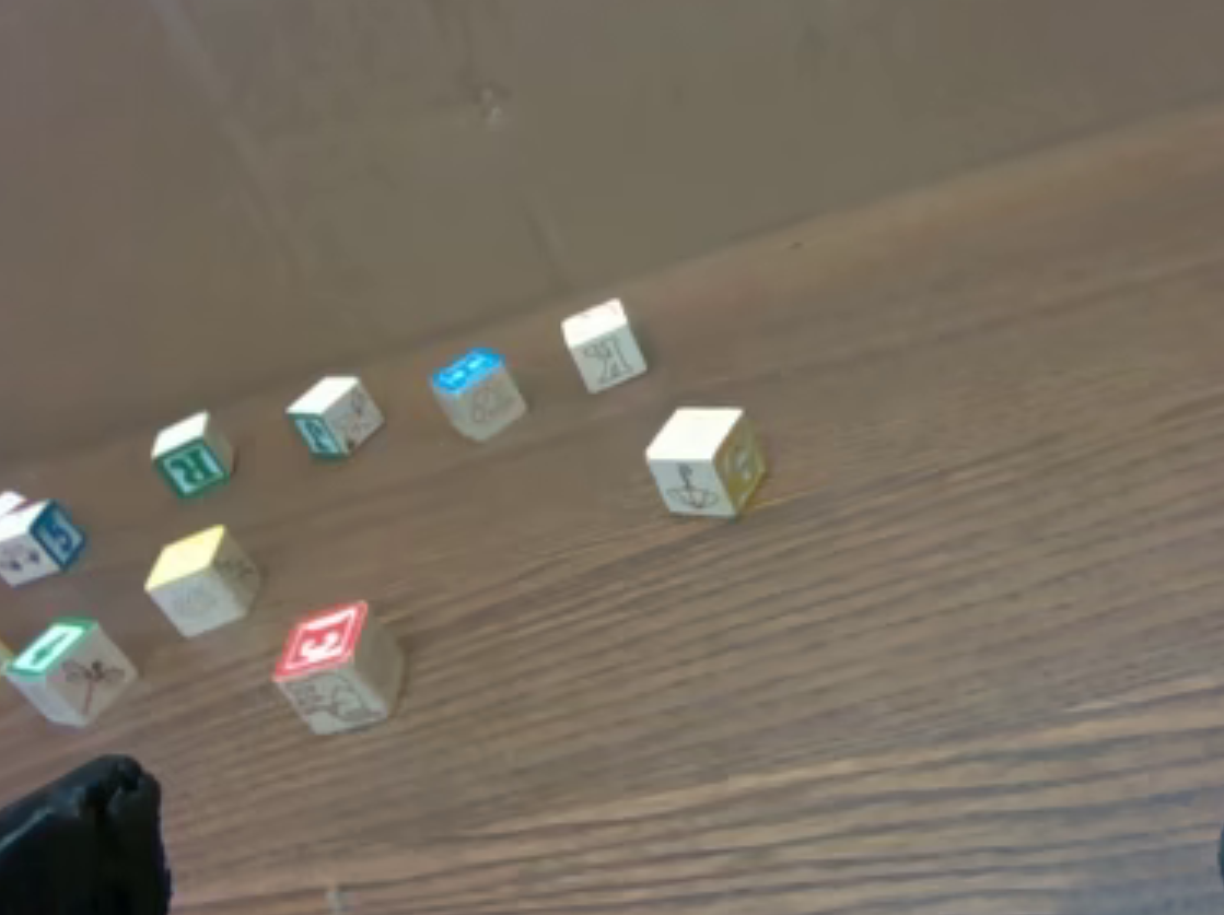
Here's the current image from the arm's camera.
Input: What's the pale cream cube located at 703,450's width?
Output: My estimate is 4 centimeters.
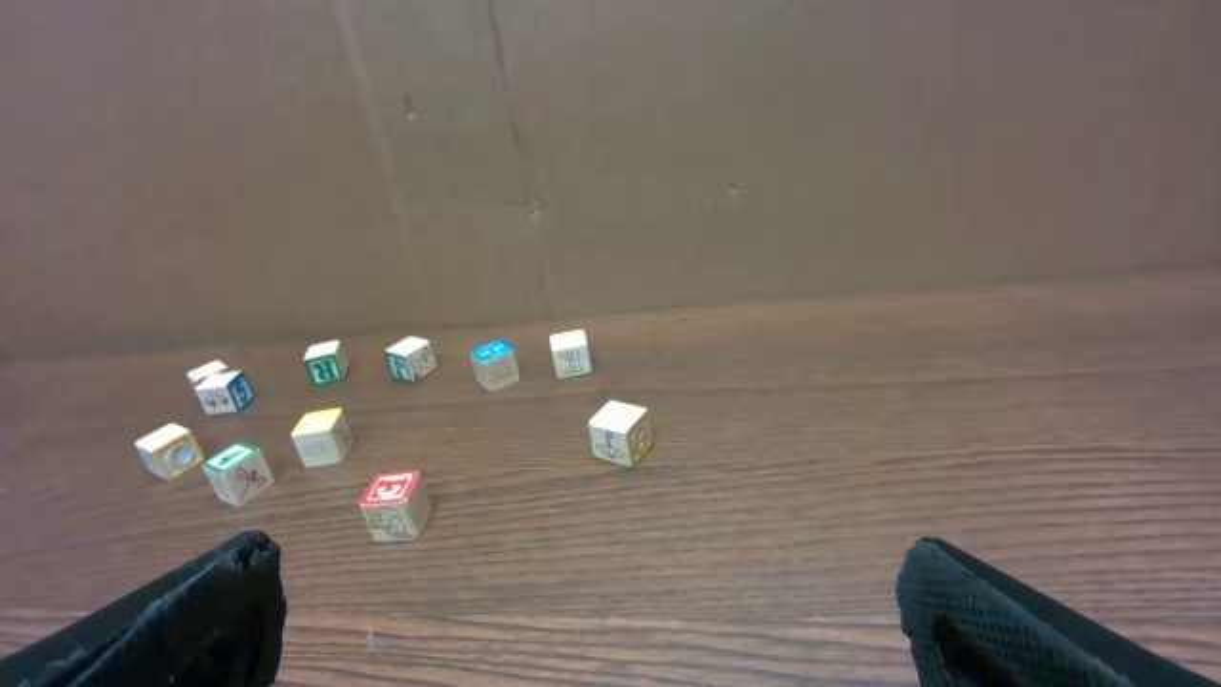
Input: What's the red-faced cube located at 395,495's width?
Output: My estimate is 4 centimeters.
